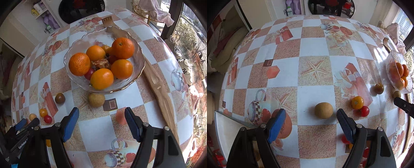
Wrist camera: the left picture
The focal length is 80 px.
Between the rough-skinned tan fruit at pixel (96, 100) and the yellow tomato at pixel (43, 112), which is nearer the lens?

rough-skinned tan fruit

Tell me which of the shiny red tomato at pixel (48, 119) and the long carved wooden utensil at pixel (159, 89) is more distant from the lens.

shiny red tomato

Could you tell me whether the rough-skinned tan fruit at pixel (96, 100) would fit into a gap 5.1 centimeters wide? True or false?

True.

